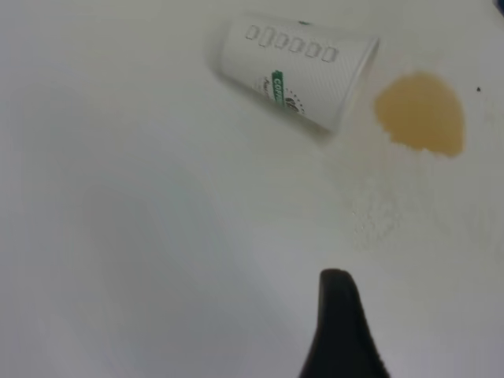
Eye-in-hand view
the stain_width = 9.0 cm
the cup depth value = 40.4 cm
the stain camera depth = 47.8 cm
